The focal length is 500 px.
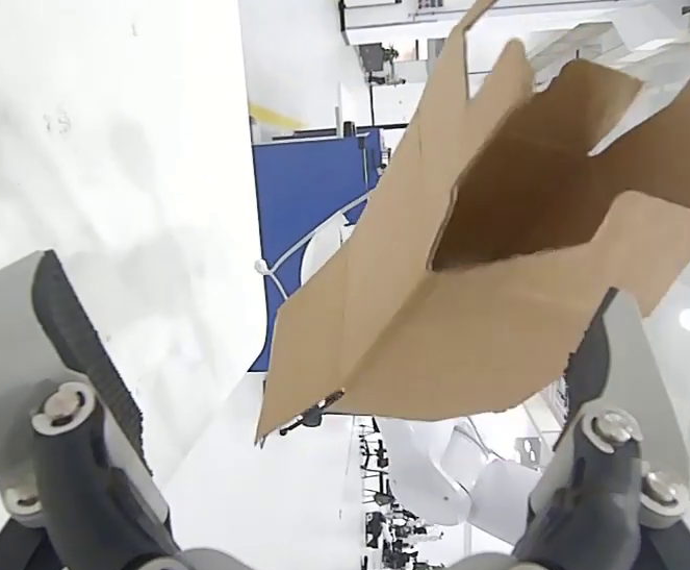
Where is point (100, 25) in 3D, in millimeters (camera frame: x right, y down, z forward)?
(-170, -180, 333)

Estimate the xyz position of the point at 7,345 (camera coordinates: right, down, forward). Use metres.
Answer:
(-0.060, 0.011, 0.087)

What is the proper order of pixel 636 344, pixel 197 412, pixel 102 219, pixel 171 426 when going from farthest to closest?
pixel 197 412 > pixel 171 426 > pixel 102 219 > pixel 636 344

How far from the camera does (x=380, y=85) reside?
7.067 metres

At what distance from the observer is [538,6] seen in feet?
18.606

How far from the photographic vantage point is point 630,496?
7.3 cm

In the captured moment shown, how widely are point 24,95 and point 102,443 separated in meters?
0.261

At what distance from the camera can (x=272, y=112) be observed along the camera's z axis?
342.8 cm

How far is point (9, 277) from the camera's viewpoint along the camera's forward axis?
97mm

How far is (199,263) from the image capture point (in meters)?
0.495

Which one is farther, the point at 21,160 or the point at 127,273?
the point at 127,273

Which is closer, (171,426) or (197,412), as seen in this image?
(171,426)

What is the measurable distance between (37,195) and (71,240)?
0.121 ft

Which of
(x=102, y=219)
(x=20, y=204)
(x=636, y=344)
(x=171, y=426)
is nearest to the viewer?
(x=636, y=344)

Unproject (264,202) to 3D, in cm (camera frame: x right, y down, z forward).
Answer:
(-19.9, -20.5, 123.9)

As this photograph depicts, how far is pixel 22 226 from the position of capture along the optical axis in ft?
0.848

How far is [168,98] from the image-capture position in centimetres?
43.5

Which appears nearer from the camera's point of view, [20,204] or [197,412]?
[20,204]

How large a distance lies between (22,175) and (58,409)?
0.232 meters

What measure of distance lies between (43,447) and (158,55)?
1.388 feet

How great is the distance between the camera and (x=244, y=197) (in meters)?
0.639

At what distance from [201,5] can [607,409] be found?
56.2 centimetres

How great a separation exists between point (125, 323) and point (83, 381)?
292 millimetres
